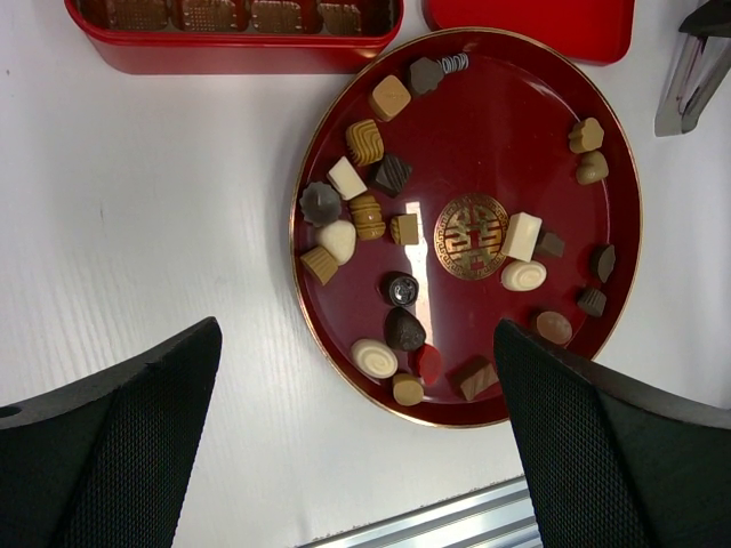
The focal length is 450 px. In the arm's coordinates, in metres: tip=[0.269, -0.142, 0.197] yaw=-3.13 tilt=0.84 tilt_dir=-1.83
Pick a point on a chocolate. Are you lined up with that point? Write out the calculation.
Chocolate: at (404, 331)
Going straight down, the gripper lands at: (285, 283)
Offset right in the image ≈ 0.087 m
Offset up in the image ≈ -0.038 m
Image right, in the arm's axes = (cos(yaw), sin(yaw)) = (cos(-3.13), sin(-3.13)) = (-1.000, -0.012)
Image up, in the arm's axes = (-sin(yaw), cos(yaw)) = (0.012, -1.000)
Move = offset right × image right + offset up × image up = 0.087 × (-1.000, -0.012) + (-0.038) × (0.012, -1.000) = (-0.087, 0.037) m
Target = tip + move = (0.269, -0.142) + (-0.087, 0.037) = (0.182, -0.105) m
Length of the move = √((-0.087)² + 0.037²) = 0.095 m
Lined up (within 0.02 m)? 0.095 ≥ 0.02, so no
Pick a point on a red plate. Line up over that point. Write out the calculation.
Red plate: at (486, 136)
Going straight down, the gripper lands at: (285, 283)
Offset right in the image ≈ 0.158 m
Offset up in the image ≈ 0.113 m
Image right, in the arm's axes = (cos(yaw), sin(yaw)) = (cos(-3.13), sin(-3.13)) = (-1.000, -0.012)
Image up, in the arm's axes = (-sin(yaw), cos(yaw)) = (0.012, -1.000)
Move = offset right × image right + offset up × image up = 0.158 × (-1.000, -0.012) + 0.113 × (0.012, -1.000) = (-0.157, -0.115) m
Target = tip + move = (0.269, -0.142) + (-0.157, -0.115) = (0.112, -0.257) m
Length of the move = √((-0.157)² + (-0.115)²) = 0.195 m
Lined up before the move (within 0.02 m)? 0.195 ≥ 0.02, so no
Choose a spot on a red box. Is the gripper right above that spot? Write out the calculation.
Red box: at (135, 51)
Going straight down, the gripper lands at: (285, 283)
Offset right in the image ≈ -0.087 m
Offset up in the image ≈ 0.135 m
Image right, in the arm's axes = (cos(yaw), sin(yaw)) = (cos(-3.13), sin(-3.13)) = (-1.000, -0.012)
Image up, in the arm's axes = (-sin(yaw), cos(yaw)) = (0.012, -1.000)
Move = offset right × image right + offset up × image up = -0.087 × (-1.000, -0.012) + 0.135 × (0.012, -1.000) = (0.089, -0.134) m
Target = tip + move = (0.269, -0.142) + (0.089, -0.134) = (0.358, -0.276) m
Length of the move = √(0.089² + (-0.134)²) = 0.161 m
Lined up (within 0.02 m)? 0.161 ≥ 0.02, so no
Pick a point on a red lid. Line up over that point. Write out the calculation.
Red lid: at (587, 29)
Going straight down, the gripper lands at: (285, 283)
Offset right in the image ≈ 0.251 m
Offset up in the image ≈ 0.208 m
Image right, in the arm's axes = (cos(yaw), sin(yaw)) = (cos(-3.13), sin(-3.13)) = (-1.000, -0.012)
Image up, in the arm's axes = (-sin(yaw), cos(yaw)) = (0.012, -1.000)
Move = offset right × image right + offset up × image up = 0.251 × (-1.000, -0.012) + 0.208 × (0.012, -1.000) = (-0.249, -0.211) m
Target = tip + move = (0.269, -0.142) + (-0.249, -0.211) = (0.020, -0.353) m
Length of the move = √((-0.249)² + (-0.211)²) = 0.326 m
Lined up before the move (within 0.02 m)? 0.326 ≥ 0.02, so no
